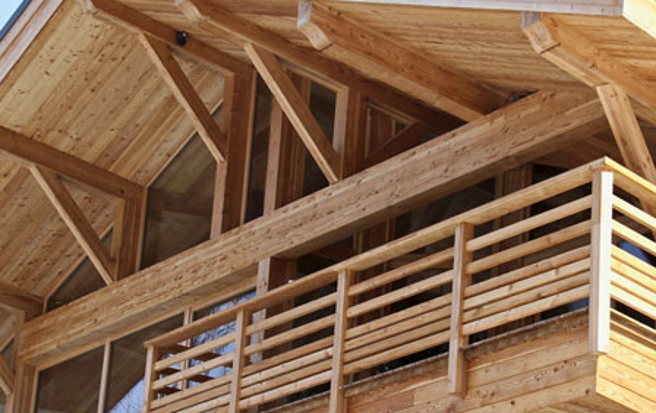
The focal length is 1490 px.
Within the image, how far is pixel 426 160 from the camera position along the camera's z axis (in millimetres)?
11372

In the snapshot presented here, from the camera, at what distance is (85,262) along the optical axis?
1584cm

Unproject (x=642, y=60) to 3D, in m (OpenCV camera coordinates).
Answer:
(1.93, -0.89, 9.09)

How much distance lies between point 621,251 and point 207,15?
15.0 feet

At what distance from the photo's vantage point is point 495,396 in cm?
891

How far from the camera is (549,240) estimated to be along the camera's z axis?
878cm

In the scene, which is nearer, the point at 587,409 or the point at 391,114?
the point at 587,409

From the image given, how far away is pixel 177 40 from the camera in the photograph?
1360 centimetres

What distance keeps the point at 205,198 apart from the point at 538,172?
379 cm

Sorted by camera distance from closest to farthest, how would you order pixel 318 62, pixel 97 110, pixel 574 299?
1. pixel 574 299
2. pixel 318 62
3. pixel 97 110

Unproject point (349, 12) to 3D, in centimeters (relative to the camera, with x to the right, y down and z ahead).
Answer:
(15, -137, 1053)

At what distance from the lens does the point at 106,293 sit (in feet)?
48.5

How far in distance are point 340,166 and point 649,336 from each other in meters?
4.18

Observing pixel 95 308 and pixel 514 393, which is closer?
pixel 514 393

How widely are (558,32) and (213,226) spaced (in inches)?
220

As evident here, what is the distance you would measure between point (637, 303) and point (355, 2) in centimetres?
295

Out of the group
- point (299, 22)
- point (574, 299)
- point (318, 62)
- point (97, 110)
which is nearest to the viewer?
point (574, 299)

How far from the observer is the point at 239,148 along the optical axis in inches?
551

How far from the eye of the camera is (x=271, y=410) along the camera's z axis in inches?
419

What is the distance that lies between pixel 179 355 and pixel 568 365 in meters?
4.25

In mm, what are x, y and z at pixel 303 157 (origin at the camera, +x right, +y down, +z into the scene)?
(-218, -444, 13494)

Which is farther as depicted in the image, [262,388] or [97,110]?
[97,110]

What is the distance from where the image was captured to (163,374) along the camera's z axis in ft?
45.5
